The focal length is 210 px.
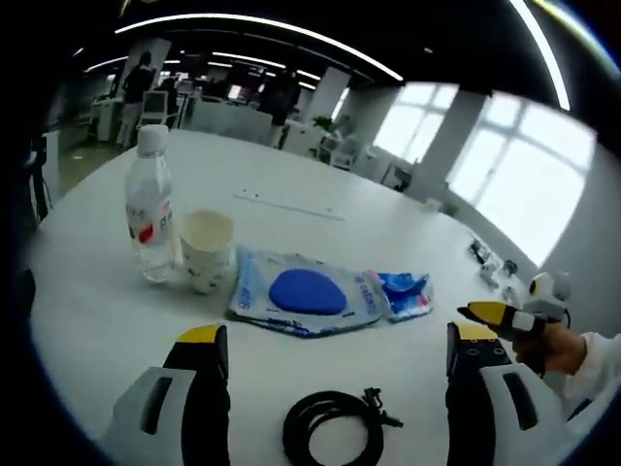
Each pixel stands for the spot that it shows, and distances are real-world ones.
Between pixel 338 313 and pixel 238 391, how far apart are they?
171mm

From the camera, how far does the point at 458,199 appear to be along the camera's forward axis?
2288mm

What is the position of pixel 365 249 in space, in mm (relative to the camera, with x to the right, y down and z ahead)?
(78, 23, 468)

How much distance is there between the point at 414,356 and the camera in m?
0.259

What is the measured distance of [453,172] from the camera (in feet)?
7.791

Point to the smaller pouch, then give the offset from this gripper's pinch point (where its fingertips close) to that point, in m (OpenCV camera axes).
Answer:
(403,294), offset (0.132, 0.050, 0.223)

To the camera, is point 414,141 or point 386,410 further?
point 414,141

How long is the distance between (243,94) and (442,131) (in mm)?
3104

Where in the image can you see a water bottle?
(149,216)

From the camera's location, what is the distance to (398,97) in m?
3.532

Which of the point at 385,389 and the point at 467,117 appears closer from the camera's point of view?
the point at 385,389

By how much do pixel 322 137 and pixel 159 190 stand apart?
3.220 metres

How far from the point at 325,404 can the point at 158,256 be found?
0.775 ft

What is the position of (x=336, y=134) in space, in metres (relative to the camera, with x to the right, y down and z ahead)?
(0.088, -1.800, 3.236)

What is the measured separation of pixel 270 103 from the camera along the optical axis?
6.726 feet

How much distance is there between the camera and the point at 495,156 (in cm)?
179.0

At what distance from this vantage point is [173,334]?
5.96 inches

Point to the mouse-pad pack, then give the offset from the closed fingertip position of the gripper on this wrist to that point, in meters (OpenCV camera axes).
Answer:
[303,296], offset (-0.035, 0.026, 0.142)

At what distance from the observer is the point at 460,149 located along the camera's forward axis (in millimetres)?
2255
